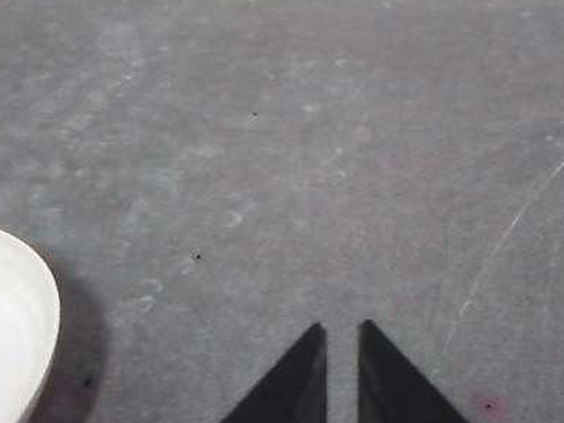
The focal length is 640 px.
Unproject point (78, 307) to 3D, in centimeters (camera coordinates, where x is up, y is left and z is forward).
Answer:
(-4.4, 9.3, 30.8)

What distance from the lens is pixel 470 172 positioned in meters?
0.378

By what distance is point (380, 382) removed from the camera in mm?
96

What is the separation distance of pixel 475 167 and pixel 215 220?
15.9cm

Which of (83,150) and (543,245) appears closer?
(543,245)

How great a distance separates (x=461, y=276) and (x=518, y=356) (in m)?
0.052

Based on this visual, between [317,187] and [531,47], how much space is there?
27.5cm

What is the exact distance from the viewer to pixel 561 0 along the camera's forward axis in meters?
0.622

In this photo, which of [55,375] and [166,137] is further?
[166,137]

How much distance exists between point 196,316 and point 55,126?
219mm

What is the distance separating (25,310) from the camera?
293mm

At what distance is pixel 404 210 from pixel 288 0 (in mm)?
375

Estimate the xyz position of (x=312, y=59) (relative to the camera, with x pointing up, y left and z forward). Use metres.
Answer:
(0.126, -0.025, 0.528)

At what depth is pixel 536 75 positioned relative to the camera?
482mm

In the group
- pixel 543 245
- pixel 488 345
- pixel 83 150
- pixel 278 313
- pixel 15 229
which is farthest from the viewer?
pixel 83 150

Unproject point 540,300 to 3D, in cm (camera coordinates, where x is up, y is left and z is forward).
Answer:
(-4.1, -11.8, 28.8)

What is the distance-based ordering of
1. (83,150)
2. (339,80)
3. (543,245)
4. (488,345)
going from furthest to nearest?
(339,80) → (83,150) → (543,245) → (488,345)

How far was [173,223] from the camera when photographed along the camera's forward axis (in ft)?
1.163

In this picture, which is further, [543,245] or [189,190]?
[189,190]

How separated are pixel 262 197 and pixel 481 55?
260mm

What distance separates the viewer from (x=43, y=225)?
0.361 metres

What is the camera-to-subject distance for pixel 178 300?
0.306 metres

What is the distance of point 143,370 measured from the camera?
274mm
